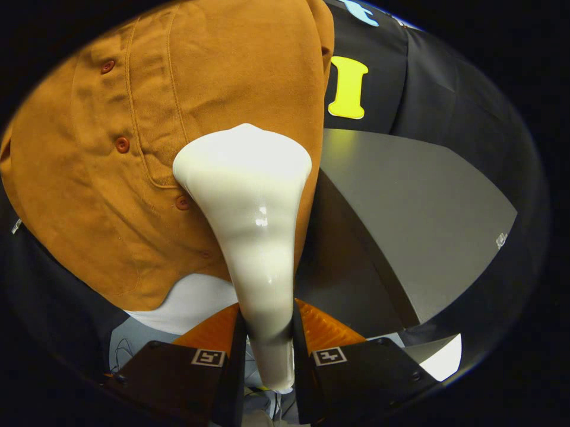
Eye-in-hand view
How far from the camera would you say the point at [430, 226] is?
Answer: Approximately 13.2 cm.
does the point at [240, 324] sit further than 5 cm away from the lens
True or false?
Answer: True.
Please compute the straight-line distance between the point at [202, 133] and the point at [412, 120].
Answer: Approximately 97.4 cm.
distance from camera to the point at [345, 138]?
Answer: Approximately 25.6 cm.
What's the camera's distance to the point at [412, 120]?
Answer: Approximately 66.7 cm.
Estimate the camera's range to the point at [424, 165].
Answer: Approximately 23.4 cm.
